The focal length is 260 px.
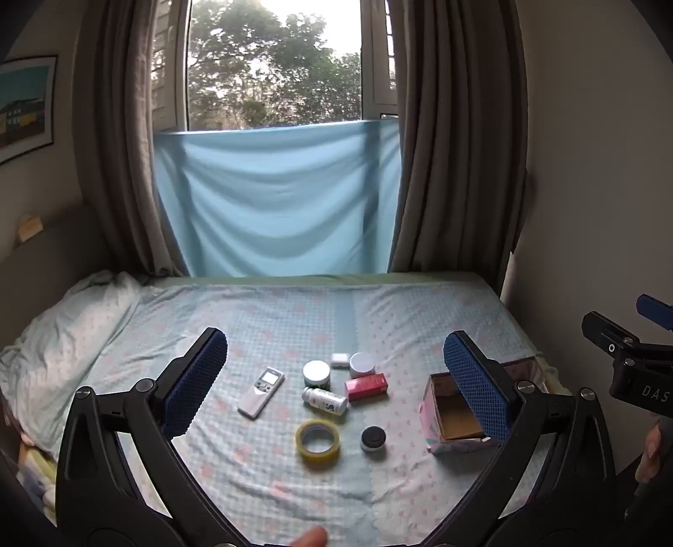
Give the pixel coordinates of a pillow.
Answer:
[63, 337]

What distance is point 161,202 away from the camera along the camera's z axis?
42.11 inches

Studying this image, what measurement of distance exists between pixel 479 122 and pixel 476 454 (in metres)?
1.108

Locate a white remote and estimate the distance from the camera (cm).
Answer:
[262,392], 59.5 cm

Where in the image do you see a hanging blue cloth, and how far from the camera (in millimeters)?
[278, 202], 1179 millimeters

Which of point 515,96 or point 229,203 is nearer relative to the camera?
point 515,96

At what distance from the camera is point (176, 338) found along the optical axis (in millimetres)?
757

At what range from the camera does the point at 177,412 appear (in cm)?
6.7

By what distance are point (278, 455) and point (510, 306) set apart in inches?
45.69

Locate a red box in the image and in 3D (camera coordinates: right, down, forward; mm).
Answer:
[366, 386], at (73, 320, 592)

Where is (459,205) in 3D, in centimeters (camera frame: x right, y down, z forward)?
(51.5, -22.3, 99.4)

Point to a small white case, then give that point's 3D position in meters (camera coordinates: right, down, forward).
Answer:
[340,360], at (0.008, 0.287, 0.694)

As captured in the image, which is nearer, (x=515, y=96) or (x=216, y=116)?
(x=515, y=96)

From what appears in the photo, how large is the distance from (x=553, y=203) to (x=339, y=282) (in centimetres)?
93.0

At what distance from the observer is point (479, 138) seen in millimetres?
860

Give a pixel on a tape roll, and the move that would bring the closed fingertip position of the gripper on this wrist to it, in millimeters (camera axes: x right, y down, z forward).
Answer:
(318, 436), offset (-45, 381, 371)

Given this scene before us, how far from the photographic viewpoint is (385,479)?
39.4 centimetres

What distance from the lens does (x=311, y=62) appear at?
0.921 m

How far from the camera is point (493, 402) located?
6.9 centimetres

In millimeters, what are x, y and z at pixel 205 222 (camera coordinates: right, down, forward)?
(-683, -184, 1213)

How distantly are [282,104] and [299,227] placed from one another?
0.594m

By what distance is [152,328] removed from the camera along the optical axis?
780 mm

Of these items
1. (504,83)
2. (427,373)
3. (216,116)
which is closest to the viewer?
(427,373)
